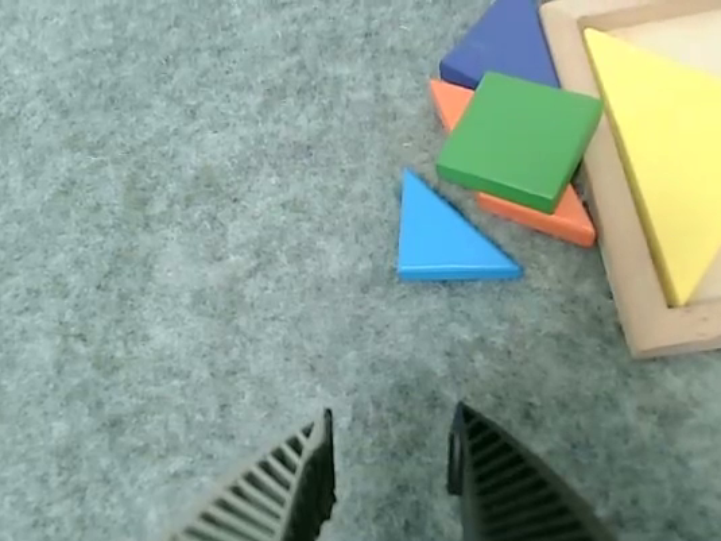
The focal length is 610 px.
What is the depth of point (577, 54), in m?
0.18
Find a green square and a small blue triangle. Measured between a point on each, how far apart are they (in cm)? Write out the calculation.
Green square: at (516, 145), depth ≈ 16.2 cm
Small blue triangle: at (442, 248), depth ≈ 16.1 cm
Offset across the image ≈ 3.4 cm
Depth offset = 16.2 - 16.1 = 0.1 cm
Total distance = √(offset across the image² + depth offset²) = √(3.4² + 0.1²) = 3.4 cm
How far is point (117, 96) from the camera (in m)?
0.20
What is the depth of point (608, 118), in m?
0.16
